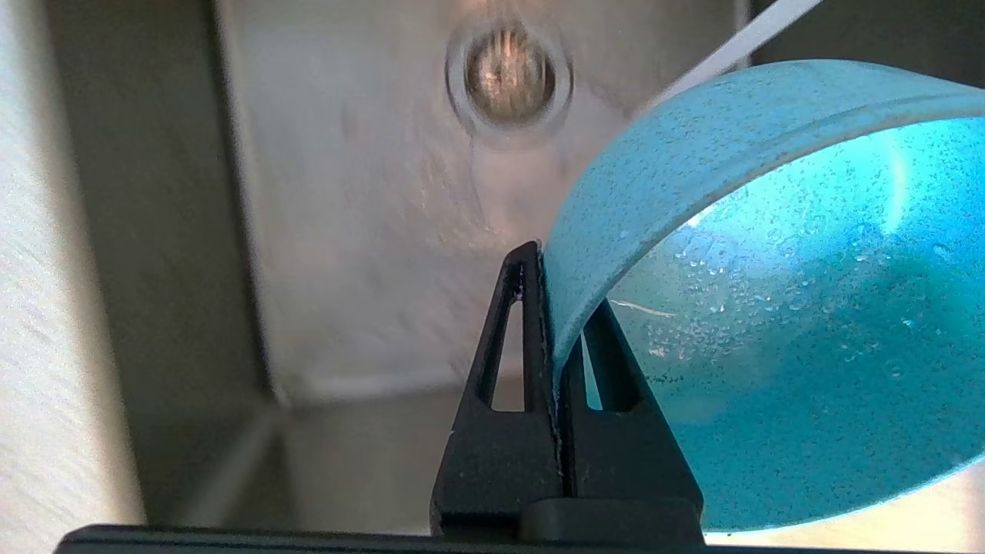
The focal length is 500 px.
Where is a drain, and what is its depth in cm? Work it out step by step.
Location: (508, 68)
Opposite edges: (446, 80), (571, 80)
Size in the image = 571 − 446 = 125 px
Actual size ≈ 11.3 cm
Depth = focal length × actual size / size in the image = 500 × 11.3 / 125 = 45.2 cm
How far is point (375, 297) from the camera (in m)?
0.447
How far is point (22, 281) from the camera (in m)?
0.203
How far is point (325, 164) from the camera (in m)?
0.423
